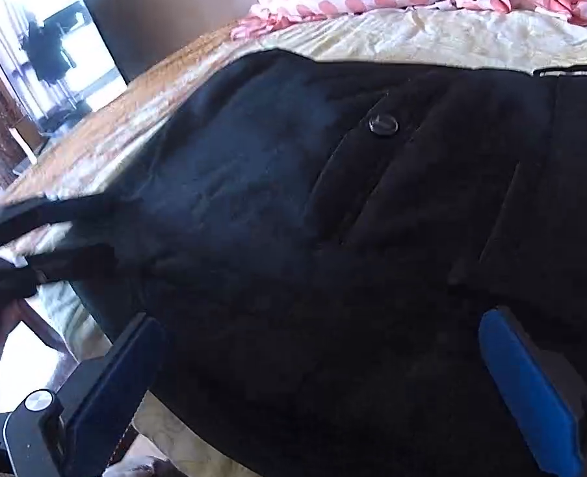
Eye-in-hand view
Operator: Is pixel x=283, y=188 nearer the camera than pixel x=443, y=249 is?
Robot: no
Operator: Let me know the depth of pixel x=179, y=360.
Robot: about 156mm
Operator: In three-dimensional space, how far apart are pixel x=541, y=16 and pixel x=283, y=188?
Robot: about 327mm
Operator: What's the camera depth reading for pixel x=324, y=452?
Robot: about 117mm
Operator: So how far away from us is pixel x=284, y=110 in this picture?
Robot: about 252mm
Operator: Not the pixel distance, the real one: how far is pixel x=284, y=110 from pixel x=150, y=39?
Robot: about 966mm
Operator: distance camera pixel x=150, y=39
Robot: about 989mm
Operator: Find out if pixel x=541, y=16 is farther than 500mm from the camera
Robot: no
